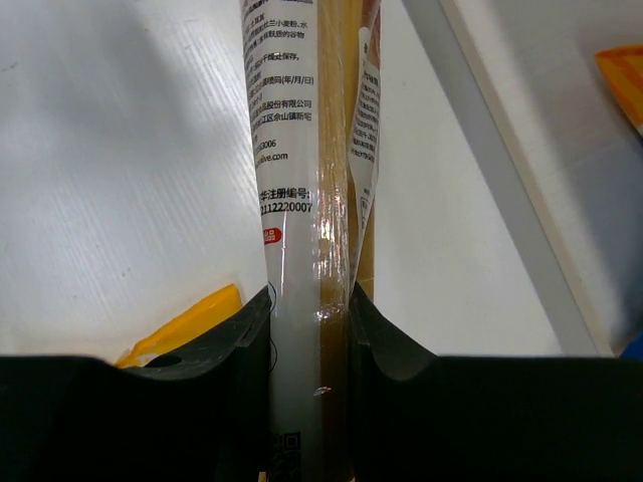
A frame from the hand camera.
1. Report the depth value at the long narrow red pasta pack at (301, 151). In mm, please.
I'd say 121 millimetres.
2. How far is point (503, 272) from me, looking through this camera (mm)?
Looks like 341 millimetres.
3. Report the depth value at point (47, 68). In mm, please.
Looks like 294 millimetres.
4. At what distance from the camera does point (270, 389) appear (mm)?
I'd estimate 105 millimetres.
